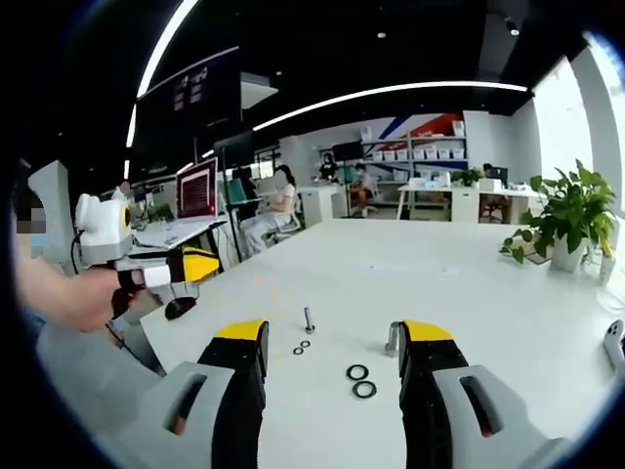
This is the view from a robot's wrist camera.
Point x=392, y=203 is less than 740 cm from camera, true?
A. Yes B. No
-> A
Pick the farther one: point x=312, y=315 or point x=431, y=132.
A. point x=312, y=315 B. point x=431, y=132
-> B
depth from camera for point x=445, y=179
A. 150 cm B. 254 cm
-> B
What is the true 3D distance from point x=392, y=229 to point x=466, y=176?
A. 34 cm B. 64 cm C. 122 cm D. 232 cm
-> D
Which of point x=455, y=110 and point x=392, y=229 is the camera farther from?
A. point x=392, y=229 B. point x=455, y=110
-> B
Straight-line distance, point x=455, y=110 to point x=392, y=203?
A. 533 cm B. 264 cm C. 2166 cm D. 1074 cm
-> B
